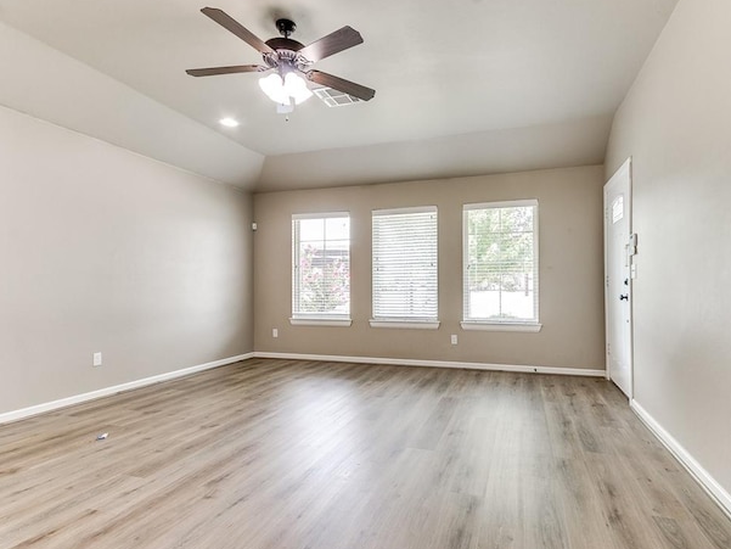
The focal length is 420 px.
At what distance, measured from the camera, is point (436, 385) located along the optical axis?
479cm

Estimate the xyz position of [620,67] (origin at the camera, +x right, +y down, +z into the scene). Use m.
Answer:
(2.15, -1.74, 3.47)

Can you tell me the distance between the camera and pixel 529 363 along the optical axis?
545cm

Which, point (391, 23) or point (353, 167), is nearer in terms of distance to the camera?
point (391, 23)

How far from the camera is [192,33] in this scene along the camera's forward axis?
3020 millimetres

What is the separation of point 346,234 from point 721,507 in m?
5.15

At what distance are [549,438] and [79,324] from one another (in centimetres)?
439

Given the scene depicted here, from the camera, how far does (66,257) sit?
4043mm

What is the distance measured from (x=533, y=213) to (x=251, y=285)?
4396 mm

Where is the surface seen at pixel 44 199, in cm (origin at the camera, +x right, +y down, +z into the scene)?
(-295, -70, 387)

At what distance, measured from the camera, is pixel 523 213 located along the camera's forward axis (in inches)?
219

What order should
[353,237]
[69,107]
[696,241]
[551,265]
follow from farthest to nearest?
[353,237] → [551,265] → [69,107] → [696,241]

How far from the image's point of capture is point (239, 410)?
12.6 ft

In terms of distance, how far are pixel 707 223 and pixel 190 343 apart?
5.44 meters

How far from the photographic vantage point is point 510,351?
5.54 metres

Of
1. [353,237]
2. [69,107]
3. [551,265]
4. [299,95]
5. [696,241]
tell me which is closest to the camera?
[696,241]

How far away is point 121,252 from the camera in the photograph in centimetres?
459

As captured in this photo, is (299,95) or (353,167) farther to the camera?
(353,167)

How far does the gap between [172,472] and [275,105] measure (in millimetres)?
3424

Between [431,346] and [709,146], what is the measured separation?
4128mm

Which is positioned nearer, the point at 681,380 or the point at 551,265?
the point at 681,380

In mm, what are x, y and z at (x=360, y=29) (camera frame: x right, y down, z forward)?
(-33, -1731, 2945)

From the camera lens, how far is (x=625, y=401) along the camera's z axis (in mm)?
4030
